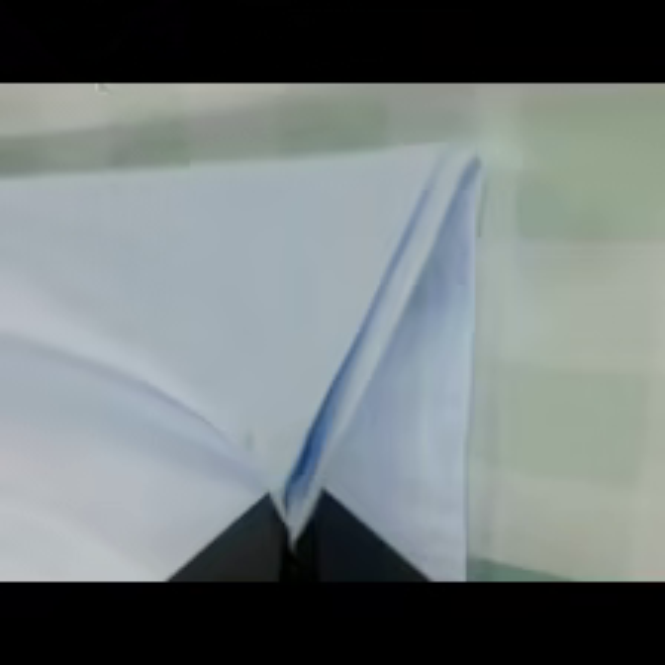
Could you tell me how far apart the spot at pixel (488, 443) and the spot at pixel (586, 518) really are in millimetres? Number only.

39

Checking: how far is the spot at pixel (488, 443) from my camera right now in millimetres? Number only.

237

Of the two, the spot at pixel (283, 173) and the spot at pixel (461, 176), which one is farther back?

spot at pixel (283, 173)

